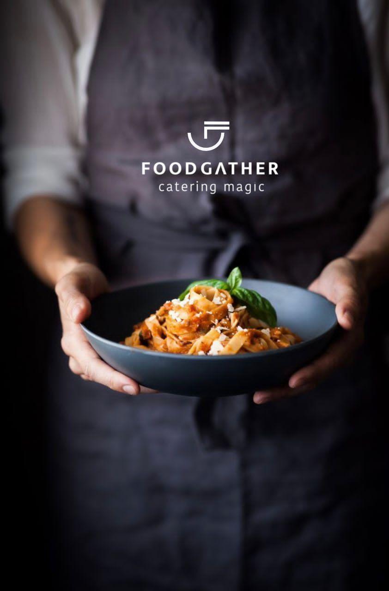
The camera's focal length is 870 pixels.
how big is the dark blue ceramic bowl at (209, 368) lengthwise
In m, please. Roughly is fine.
0.22 meters
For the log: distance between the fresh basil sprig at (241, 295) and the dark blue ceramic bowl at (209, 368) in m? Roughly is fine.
0.13 meters
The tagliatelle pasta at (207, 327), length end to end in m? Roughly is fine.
0.16 meters
